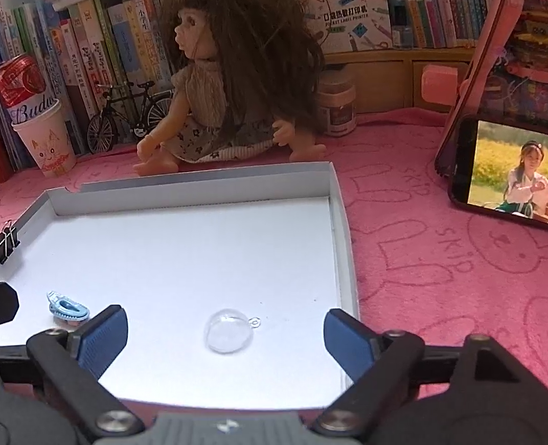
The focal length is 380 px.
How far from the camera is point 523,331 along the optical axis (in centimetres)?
19.7

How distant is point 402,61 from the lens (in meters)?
0.45

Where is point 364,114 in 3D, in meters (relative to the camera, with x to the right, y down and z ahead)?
(0.122, -0.143, 0.486)

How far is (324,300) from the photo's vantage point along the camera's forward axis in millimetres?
244

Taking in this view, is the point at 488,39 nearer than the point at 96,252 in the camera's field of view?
Yes

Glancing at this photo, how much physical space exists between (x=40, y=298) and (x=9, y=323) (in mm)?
35

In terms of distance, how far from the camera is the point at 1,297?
14.1 cm

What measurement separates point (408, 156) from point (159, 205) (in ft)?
0.88

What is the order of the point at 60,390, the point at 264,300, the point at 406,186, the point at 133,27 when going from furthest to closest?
the point at 133,27 → the point at 406,186 → the point at 264,300 → the point at 60,390

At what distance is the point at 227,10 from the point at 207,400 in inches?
13.07

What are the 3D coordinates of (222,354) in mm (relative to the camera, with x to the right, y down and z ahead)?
(-30, 79, 218)

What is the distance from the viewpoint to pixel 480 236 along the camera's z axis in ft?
0.91

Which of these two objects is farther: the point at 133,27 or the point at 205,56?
the point at 133,27

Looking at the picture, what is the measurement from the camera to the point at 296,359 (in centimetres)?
21.0

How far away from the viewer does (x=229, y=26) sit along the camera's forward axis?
333 mm

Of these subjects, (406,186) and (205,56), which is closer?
(406,186)

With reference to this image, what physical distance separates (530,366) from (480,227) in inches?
5.32

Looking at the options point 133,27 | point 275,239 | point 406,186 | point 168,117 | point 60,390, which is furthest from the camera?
point 133,27

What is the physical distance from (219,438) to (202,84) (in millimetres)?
410

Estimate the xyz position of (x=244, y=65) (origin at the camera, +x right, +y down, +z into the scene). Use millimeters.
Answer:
(-26, -156, 356)

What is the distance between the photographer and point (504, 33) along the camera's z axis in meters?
0.24

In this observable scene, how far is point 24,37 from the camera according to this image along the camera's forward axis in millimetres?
434

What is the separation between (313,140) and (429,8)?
26.0 centimetres
